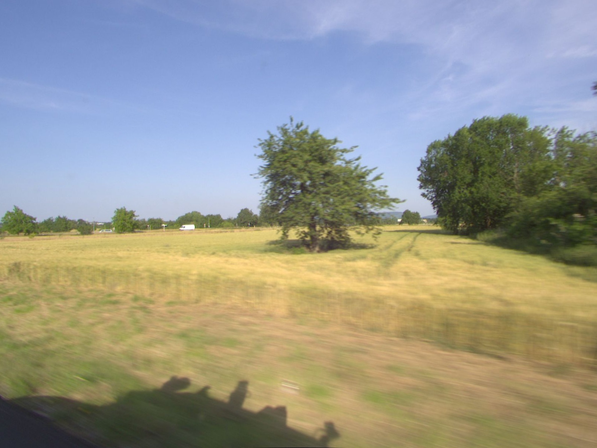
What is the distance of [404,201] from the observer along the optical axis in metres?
24.4

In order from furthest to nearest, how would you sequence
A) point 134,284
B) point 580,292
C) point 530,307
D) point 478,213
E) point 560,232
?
point 478,213 > point 560,232 > point 134,284 > point 580,292 > point 530,307

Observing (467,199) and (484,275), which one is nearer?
(484,275)

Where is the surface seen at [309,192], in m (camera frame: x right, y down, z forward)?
(0.72, -2.00, 24.00)

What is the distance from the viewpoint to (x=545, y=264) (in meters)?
12.8

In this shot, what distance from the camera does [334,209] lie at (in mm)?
21548

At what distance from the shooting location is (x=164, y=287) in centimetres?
917

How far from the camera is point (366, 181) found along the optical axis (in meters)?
25.7

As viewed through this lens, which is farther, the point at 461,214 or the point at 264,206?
the point at 461,214

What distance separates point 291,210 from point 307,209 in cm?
108

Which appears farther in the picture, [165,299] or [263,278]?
[165,299]

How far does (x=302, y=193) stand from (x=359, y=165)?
404 cm

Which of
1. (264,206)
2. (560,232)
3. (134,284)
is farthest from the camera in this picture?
(264,206)

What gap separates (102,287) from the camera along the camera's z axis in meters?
10.4

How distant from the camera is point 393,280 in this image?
8870mm

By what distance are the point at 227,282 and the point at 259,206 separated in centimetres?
1647

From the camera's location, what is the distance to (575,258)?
41.6 ft

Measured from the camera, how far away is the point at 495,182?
46.6 meters

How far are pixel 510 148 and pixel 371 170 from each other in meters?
29.7

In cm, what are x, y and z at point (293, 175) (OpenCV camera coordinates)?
(-27, -280, 2197)

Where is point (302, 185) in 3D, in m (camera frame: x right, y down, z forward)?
(0.29, -2.51, 24.67)

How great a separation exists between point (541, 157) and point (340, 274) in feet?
112

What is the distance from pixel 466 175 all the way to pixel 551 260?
112 ft
